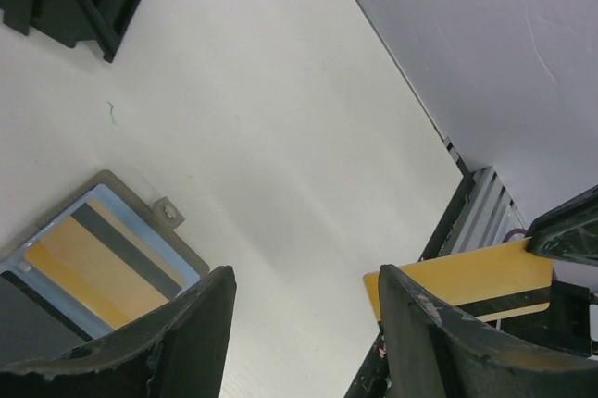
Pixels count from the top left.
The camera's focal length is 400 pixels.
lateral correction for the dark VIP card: left
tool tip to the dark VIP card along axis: 10 millimeters
